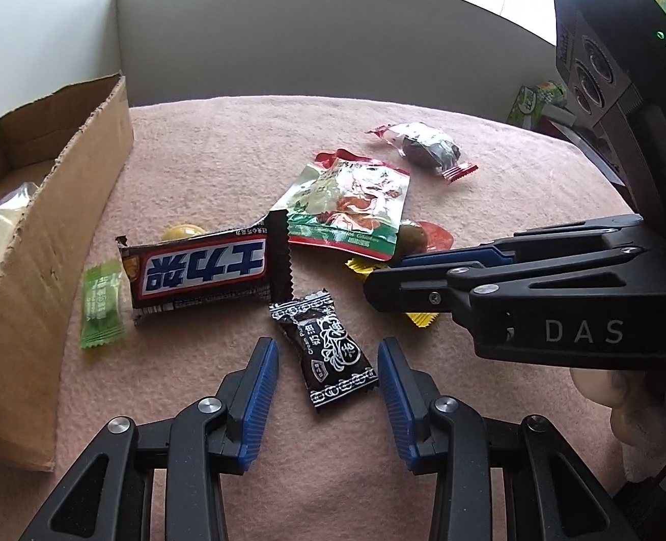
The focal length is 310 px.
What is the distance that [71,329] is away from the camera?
0.11 m

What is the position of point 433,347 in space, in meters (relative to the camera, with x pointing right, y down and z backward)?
(0.046, 0.035, -0.135)

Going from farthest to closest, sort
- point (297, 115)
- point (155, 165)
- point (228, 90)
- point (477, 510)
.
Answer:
1. point (228, 90)
2. point (297, 115)
3. point (155, 165)
4. point (477, 510)

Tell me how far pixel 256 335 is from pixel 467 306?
0.09m

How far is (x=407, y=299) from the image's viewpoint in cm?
12.1

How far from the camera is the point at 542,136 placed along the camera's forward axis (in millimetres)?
378

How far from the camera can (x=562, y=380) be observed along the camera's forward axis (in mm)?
130

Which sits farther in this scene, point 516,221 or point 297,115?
point 297,115

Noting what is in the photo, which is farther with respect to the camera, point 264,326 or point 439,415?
point 264,326

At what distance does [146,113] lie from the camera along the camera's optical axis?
0.782 ft

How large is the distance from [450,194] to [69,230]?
9.59 inches

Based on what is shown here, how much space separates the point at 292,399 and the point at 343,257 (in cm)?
7.7

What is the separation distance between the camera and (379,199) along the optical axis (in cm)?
16.8

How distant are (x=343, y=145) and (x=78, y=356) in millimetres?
228

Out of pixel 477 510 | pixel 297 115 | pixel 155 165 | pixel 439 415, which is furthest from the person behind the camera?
pixel 297 115

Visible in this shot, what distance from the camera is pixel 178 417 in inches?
2.80

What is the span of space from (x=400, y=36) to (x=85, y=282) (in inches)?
30.79

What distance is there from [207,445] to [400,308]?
93 mm

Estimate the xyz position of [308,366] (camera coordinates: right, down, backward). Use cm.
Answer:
(-0.9, 3.6, -11.4)

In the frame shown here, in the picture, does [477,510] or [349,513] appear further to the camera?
[349,513]

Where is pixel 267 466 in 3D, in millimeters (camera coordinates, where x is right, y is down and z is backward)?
(-23, 70, -95)

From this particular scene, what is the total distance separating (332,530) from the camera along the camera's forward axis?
0.270ft

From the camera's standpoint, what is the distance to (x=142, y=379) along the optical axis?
104 mm
